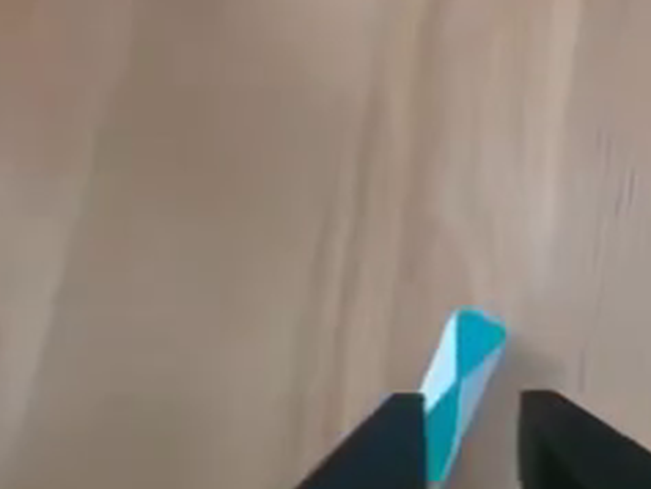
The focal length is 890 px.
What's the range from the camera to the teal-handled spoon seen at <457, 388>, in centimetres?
Depth: 15.1 centimetres.
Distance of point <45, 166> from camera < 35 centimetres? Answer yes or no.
Yes
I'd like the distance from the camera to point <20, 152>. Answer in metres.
0.180 metres.
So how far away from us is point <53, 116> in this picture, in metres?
0.182 metres or so.
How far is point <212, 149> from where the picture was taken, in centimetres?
Its depth is about 17.8 centimetres.
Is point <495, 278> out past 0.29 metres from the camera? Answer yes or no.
No
